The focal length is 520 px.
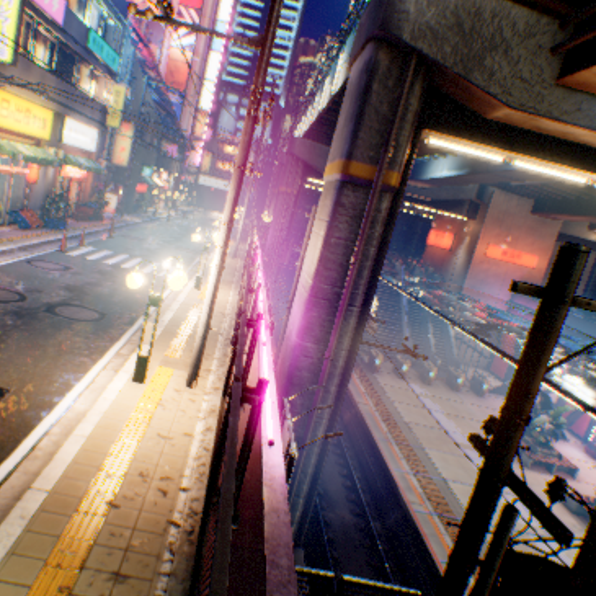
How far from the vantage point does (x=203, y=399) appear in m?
9.38

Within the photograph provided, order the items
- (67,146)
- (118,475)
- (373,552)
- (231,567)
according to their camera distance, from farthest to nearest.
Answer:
(67,146)
(373,552)
(118,475)
(231,567)

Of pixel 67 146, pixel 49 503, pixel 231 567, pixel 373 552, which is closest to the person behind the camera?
pixel 231 567

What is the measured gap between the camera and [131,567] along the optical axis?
4.93m

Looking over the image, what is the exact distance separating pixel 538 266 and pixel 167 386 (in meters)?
43.6

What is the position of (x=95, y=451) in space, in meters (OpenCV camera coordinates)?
(-2.71, 2.05, 6.73)

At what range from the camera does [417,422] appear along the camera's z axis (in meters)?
29.4

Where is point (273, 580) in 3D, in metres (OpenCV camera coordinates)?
(-0.25, 2.73, 4.97)

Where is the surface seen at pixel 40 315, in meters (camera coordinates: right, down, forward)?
(-6.23, 0.44, 12.18)

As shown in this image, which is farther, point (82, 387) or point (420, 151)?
point (420, 151)

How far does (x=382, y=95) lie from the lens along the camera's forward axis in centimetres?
1262

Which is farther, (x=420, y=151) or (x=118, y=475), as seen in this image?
(x=420, y=151)

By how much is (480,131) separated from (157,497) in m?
12.0

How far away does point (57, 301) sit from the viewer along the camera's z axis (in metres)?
13.8

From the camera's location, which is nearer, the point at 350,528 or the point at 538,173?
the point at 350,528

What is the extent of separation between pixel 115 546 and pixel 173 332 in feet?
26.7

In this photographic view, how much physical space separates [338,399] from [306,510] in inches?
143

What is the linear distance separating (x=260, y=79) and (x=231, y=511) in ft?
26.0

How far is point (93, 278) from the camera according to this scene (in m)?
17.5

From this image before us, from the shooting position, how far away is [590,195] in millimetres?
37899

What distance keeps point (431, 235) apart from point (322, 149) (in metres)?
18.3

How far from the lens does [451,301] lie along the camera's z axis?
3094 cm

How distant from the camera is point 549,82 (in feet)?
40.6
